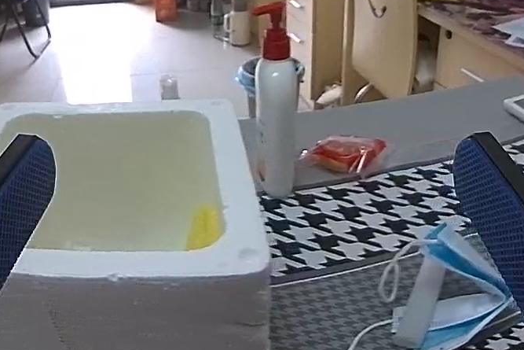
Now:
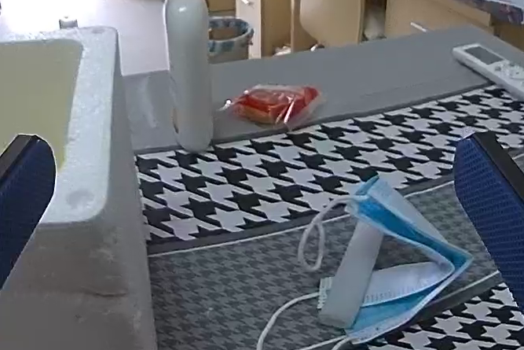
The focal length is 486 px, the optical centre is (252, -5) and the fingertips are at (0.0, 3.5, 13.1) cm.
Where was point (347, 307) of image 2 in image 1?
[416, 331]
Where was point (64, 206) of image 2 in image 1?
[236, 259]
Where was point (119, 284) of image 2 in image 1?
[263, 316]
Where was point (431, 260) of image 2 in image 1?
[485, 292]
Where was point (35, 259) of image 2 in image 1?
[209, 300]
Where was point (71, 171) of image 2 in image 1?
[234, 233]
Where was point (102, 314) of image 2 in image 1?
[248, 340]
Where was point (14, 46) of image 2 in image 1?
[143, 117]
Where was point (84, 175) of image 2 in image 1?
[246, 237]
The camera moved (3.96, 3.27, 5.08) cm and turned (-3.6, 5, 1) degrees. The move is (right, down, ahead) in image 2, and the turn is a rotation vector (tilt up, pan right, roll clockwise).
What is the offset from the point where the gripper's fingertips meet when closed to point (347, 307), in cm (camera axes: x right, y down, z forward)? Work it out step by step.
In image 1: (416, 331)
Lens distortion: too large to triangulate
Estimated depth ≈ 24.0 cm
Right of the camera ≈ 5.6 cm
Down from the camera ≈ 18.4 cm
From the fingertips = (right, down, depth) − fingertips = (5.6, 18.4, 24.0) − (0.0, 3.5, 13.1) = (5.6, 14.9, 10.9) cm
Would closing now pinch that exact spot? no
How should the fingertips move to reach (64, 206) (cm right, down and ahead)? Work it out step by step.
In image 1: (236, 259)
Lens distortion: too large to triangulate
Estimated depth ≈ 13.7 cm
Right of the camera ≈ -6.0 cm
Down from the camera ≈ 6.8 cm
From the fingertips = (right, down, depth) − fingertips = (-6.0, 6.8, 13.7) − (0.0, 3.5, 13.1) = (-6.0, 3.3, 0.6) cm
Would closing now pinch that exact spot? no
